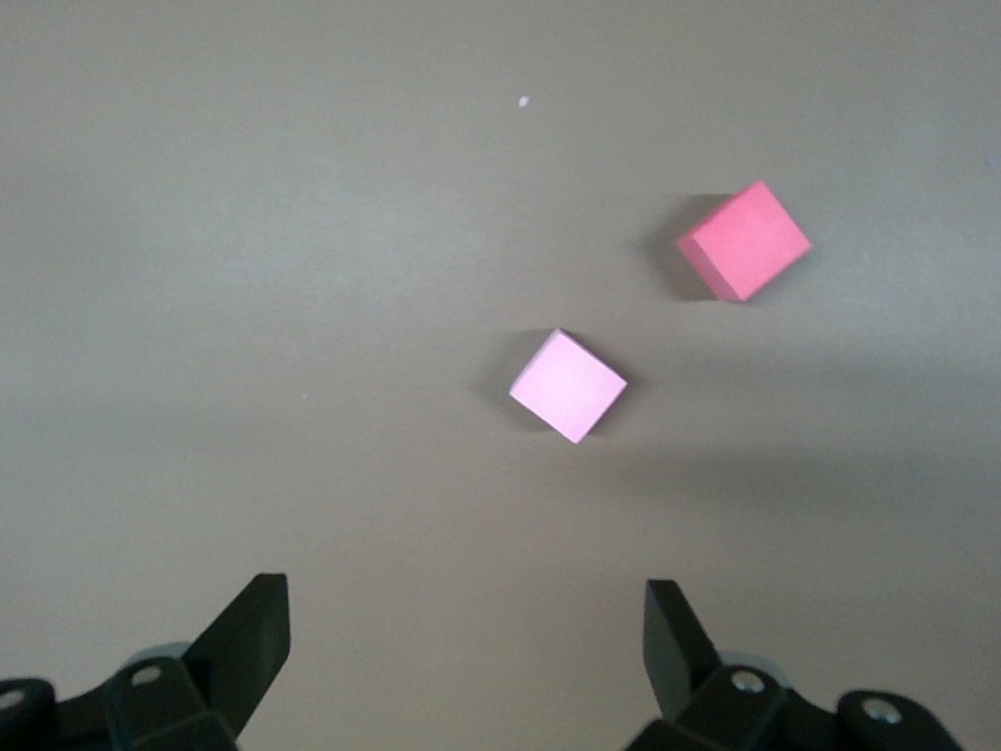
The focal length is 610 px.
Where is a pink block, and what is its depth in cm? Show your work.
Position in the image: (568, 387)
Edge pixels: (532, 360), (602, 413)
Size in the image = sqrt((602 - 532)^2 + (413 - 360)^2) = 88 px
Physical size: about 6.5 cm
Depth = focal length * physical size / size in the image = 610 * 6.5 / 88 = 45.1 cm
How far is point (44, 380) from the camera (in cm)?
55.0
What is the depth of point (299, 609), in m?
0.561
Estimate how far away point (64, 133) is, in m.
0.517
